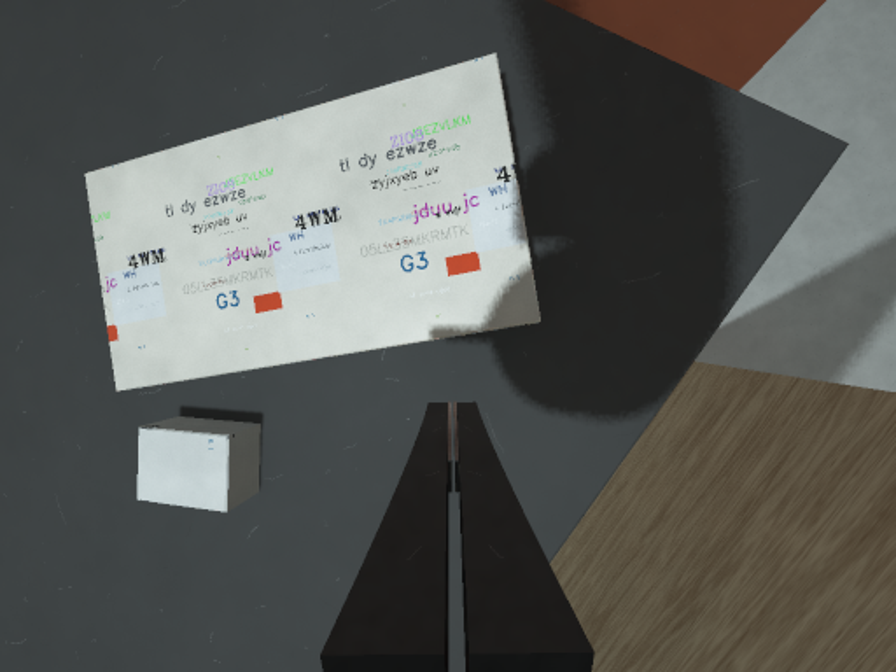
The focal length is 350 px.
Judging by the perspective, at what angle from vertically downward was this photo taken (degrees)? 10
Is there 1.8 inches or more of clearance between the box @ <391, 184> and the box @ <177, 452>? No.
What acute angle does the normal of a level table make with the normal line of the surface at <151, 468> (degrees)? 0
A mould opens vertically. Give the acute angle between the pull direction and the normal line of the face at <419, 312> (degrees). 0
